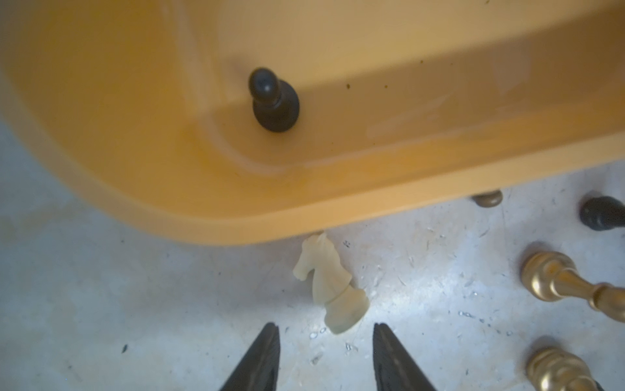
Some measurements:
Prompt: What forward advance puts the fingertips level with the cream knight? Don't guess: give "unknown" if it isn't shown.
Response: It's 2.0 cm.

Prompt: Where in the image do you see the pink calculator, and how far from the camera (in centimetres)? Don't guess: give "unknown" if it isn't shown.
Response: unknown

